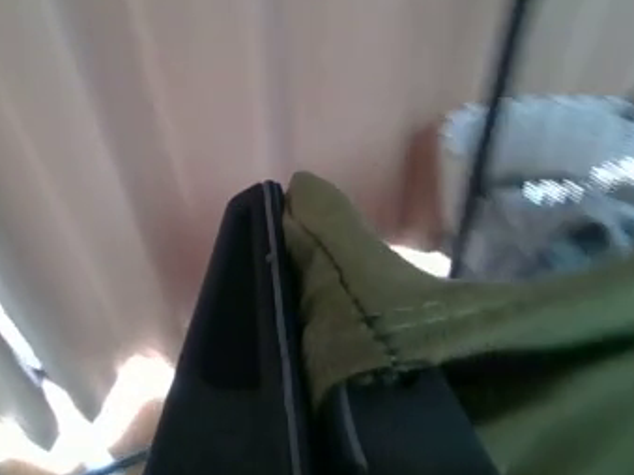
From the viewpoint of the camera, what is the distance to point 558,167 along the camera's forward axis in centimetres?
95.3

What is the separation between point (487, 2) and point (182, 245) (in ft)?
1.700

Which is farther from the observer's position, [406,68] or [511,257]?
[406,68]

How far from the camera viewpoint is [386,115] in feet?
2.858

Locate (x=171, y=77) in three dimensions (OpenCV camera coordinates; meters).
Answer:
(-0.162, -0.178, 0.664)

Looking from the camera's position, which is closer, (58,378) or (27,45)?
(27,45)

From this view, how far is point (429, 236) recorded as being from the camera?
1.150 metres

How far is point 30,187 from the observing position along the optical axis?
2.208ft

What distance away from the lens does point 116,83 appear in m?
0.625

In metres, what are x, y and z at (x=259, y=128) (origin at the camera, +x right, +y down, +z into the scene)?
(-0.072, -0.134, 0.742)

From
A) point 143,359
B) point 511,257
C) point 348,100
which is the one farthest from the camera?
point 143,359

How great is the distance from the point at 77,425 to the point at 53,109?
24.27 inches

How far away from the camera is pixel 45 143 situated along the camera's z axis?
0.635m

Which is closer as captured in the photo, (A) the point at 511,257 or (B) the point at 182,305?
(A) the point at 511,257

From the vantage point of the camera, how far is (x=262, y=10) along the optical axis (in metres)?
0.640

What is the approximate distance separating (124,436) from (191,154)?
54.1 cm

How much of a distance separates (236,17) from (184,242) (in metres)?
0.343

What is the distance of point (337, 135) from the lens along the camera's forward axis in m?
0.868

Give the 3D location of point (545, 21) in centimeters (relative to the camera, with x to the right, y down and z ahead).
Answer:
(32.2, -31.0, 92.2)

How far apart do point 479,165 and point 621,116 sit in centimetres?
32.3

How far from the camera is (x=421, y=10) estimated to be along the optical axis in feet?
2.549

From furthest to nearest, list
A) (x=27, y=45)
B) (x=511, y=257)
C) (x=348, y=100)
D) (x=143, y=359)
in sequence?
(x=143, y=359)
(x=348, y=100)
(x=511, y=257)
(x=27, y=45)

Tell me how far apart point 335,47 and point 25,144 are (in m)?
0.384
